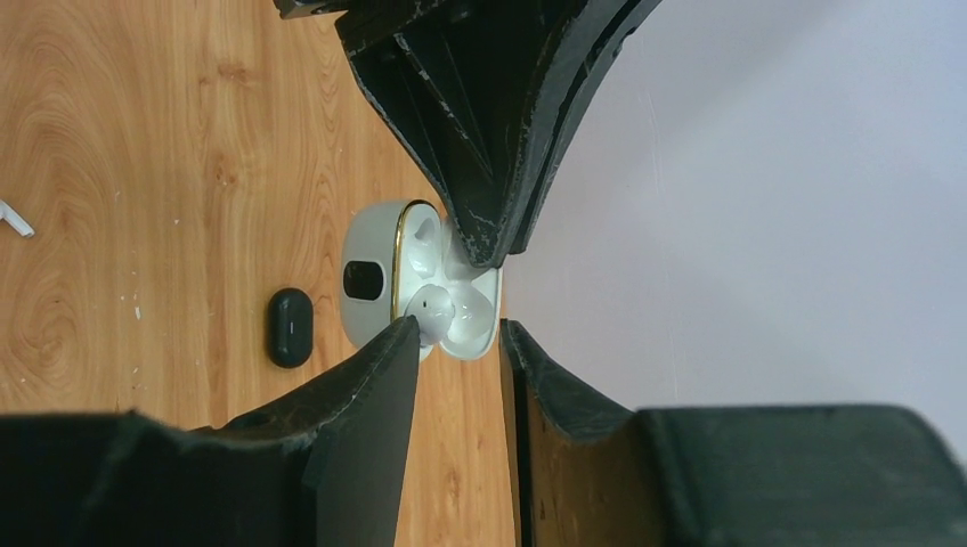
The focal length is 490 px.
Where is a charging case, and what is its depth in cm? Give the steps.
Location: (411, 276)
Opposite edges: (342, 277), (500, 282)
Span in pixels = sqrt((500 - 342)**2 + (282 - 277)**2) = 158 px
True span ~ 5.3 cm
Depth = focal length * true span / span in pixels = 490 * 5.3 / 158 = 16.4 cm
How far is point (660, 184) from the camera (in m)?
0.626
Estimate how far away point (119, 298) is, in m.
0.319
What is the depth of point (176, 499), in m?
0.040
